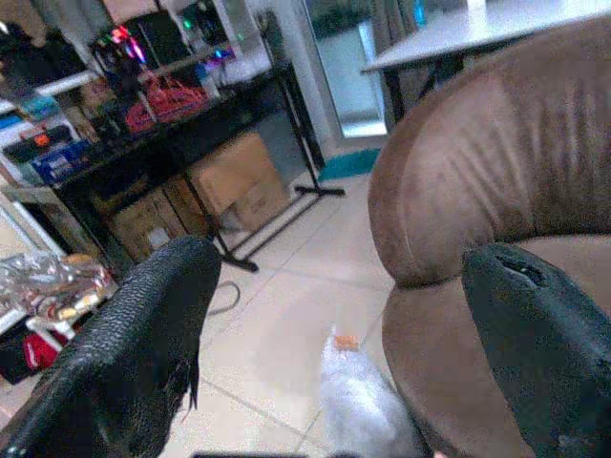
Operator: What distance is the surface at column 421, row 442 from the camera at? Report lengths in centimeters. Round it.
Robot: 63 centimeters.
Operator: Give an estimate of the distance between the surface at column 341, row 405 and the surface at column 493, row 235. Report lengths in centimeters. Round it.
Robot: 47 centimeters.
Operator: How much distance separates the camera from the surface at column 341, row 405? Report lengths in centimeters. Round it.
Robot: 64 centimeters.
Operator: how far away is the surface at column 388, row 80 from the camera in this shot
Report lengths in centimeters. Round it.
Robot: 111 centimeters.
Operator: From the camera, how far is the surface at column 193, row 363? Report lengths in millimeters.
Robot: 82 millimeters.
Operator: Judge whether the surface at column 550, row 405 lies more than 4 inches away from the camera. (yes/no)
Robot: No.
